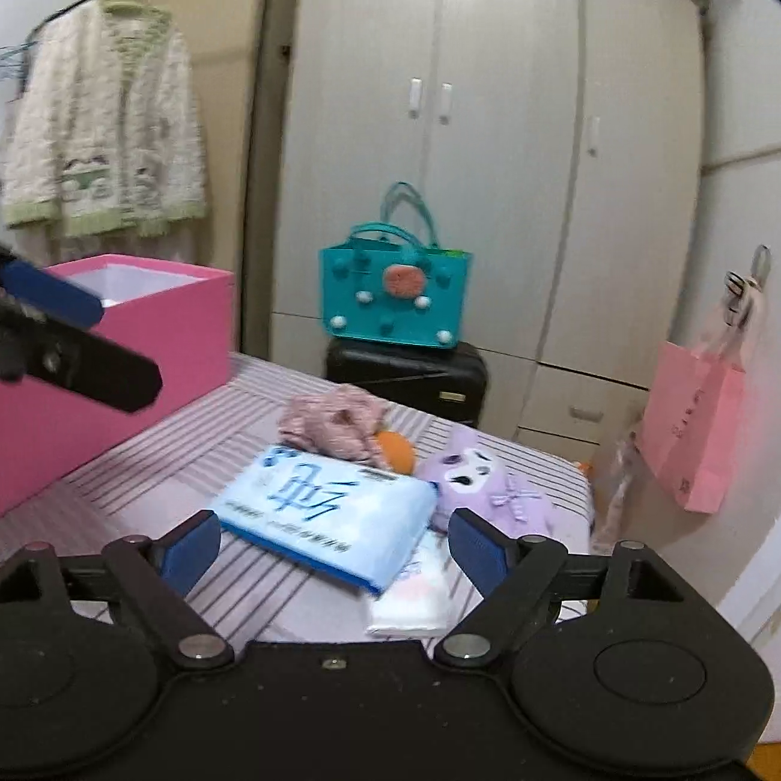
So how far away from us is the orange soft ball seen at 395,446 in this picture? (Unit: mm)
I'd say 297mm.

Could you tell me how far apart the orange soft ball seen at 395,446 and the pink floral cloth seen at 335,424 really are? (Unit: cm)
About 4.7cm.

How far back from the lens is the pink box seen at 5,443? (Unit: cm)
Maybe 22.6cm.

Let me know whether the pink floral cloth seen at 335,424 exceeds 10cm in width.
No

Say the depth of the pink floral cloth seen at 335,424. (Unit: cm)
Maybe 27.8cm.

